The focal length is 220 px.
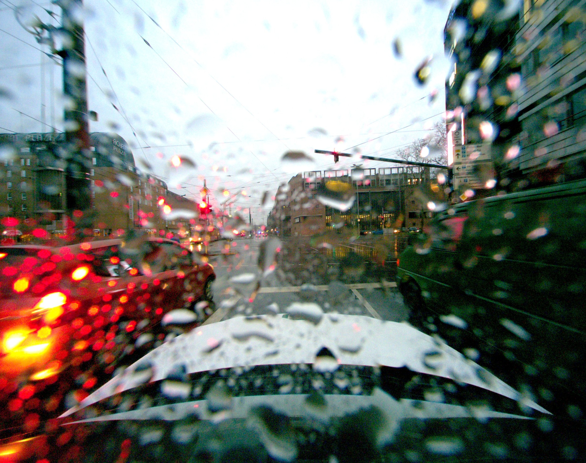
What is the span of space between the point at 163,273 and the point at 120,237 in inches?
29.8

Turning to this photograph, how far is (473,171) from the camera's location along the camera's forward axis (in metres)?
13.9

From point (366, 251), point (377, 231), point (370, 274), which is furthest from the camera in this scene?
point (377, 231)

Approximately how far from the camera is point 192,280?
410 centimetres

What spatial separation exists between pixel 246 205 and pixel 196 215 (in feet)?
9.42

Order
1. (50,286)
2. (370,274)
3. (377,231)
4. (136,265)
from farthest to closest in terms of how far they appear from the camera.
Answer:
(377,231)
(370,274)
(136,265)
(50,286)

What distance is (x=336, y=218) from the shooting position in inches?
2632

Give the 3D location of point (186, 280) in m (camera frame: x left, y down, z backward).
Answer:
(1.94, 0.86, -3.84)

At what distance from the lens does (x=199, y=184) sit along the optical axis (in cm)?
1238

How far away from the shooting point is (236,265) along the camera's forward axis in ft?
31.9

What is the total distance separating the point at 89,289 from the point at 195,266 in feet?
6.57

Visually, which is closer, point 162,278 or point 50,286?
point 50,286

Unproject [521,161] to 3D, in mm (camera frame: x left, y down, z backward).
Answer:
(-12886, -3884, -12567)

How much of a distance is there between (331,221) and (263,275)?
61882 mm

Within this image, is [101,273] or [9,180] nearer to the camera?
[101,273]

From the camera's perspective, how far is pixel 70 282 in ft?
6.89

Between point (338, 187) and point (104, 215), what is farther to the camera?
point (338, 187)

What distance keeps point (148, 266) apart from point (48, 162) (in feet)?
13.1

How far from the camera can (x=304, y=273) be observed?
306 inches

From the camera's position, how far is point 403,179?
1555cm

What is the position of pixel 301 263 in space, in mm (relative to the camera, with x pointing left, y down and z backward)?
(-205, 1540, -10278)

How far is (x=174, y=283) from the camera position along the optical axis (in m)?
3.60

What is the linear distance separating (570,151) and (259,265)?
14.8m
